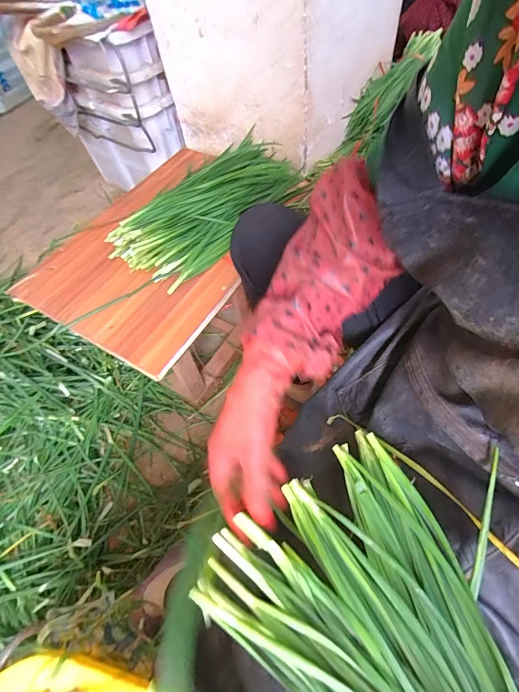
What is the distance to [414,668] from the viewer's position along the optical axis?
10.01 inches

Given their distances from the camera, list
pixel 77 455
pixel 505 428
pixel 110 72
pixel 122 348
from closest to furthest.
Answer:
pixel 505 428
pixel 122 348
pixel 77 455
pixel 110 72

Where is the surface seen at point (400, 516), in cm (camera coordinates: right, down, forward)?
(12.8, 15.4, 31.6)

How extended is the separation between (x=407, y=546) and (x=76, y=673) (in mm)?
312

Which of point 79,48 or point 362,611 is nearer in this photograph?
point 362,611

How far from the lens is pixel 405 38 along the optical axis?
1175 mm

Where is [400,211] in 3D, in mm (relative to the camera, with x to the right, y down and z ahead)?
(106, -100, 258)

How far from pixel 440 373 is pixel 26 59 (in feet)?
3.77

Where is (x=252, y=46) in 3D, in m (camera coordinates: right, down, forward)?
(-0.014, -0.631, 0.735)

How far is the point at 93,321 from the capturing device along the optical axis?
61.9 cm

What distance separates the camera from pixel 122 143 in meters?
0.99

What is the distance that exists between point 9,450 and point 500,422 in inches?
32.64

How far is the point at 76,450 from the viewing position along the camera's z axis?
741mm

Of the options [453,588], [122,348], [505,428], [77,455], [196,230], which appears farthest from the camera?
[77,455]

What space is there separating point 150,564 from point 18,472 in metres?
0.32

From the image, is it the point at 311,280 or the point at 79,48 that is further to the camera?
the point at 79,48

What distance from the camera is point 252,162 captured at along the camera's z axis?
0.79 meters

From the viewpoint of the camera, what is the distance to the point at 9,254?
117.6 centimetres

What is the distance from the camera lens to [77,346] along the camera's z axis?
809 mm

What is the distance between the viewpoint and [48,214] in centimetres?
127.7

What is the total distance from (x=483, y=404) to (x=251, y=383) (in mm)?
200

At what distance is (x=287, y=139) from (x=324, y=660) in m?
0.91

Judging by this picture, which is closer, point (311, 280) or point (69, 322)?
point (311, 280)
